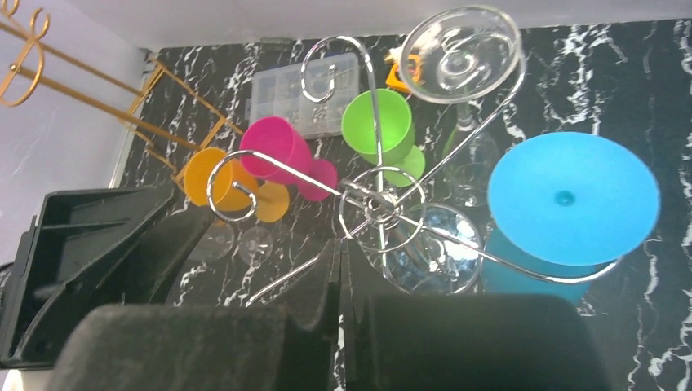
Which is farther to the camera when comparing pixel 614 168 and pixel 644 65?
pixel 644 65

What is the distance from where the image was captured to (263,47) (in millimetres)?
724

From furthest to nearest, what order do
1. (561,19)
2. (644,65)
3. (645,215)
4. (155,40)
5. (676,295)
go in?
(155,40) → (561,19) → (644,65) → (676,295) → (645,215)

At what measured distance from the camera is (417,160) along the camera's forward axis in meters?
0.558

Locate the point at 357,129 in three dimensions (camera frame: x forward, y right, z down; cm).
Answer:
(45.0, 1.3, -8.9)

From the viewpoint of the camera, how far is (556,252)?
175mm

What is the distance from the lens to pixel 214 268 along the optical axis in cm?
64.6

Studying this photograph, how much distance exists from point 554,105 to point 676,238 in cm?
22.6

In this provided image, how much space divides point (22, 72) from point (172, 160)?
0.342 m

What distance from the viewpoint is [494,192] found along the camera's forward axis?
7.78 inches

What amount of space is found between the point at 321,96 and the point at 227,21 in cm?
27.0

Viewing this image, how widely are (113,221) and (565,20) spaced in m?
0.634

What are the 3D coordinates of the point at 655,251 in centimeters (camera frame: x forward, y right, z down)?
(43.3, 38.2, 6.5)

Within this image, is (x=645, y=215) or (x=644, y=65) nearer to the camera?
(x=645, y=215)

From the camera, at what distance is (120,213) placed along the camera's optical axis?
223mm

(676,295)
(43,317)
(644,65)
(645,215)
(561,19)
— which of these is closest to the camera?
(645,215)

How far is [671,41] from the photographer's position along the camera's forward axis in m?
0.479

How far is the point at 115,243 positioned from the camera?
0.212 m

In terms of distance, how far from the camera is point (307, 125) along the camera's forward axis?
603mm

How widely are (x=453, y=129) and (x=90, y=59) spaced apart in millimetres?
807

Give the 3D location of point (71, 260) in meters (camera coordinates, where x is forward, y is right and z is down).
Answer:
(0.216, -0.170, 0.038)

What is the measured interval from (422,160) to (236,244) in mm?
360

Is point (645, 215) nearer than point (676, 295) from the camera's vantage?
Yes
